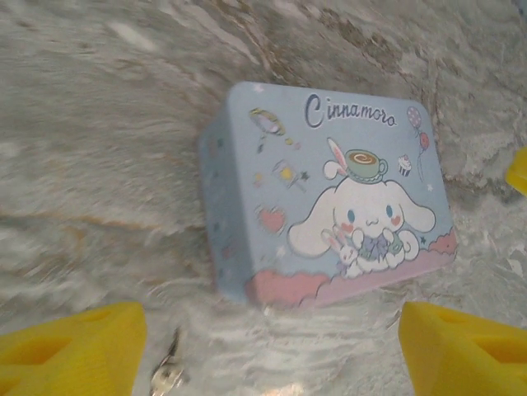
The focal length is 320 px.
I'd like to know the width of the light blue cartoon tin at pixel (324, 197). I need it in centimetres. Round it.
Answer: approximately 13 centimetres
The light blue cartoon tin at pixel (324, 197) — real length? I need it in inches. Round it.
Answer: approximately 7 inches
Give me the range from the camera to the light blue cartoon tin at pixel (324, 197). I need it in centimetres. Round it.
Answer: approximately 19 centimetres
